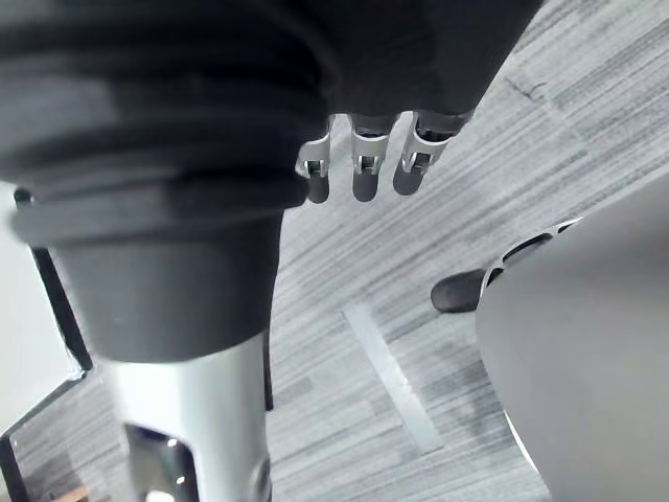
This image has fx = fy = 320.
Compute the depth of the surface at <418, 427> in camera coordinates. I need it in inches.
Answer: 22.8 in.
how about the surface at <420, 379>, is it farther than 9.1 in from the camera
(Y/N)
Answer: Y.
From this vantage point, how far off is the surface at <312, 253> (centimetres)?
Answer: 66.7 cm.
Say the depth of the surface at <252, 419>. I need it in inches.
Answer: 2.7 in.
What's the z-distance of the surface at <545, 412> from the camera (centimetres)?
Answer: 11.1 cm.
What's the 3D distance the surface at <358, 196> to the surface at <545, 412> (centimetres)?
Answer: 15.7 cm.
